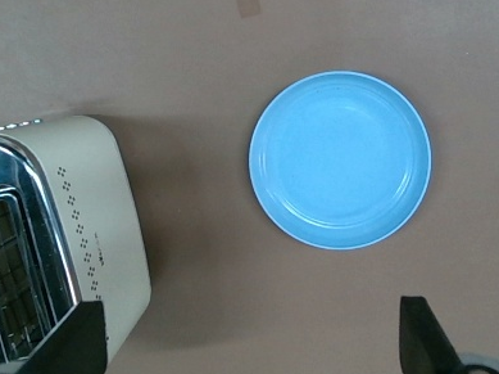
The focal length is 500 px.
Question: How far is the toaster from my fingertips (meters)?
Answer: Around 0.300 metres to the toaster.

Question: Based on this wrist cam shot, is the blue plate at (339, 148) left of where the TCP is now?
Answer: No.

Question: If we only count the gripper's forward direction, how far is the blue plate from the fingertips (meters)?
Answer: 0.395 metres more.

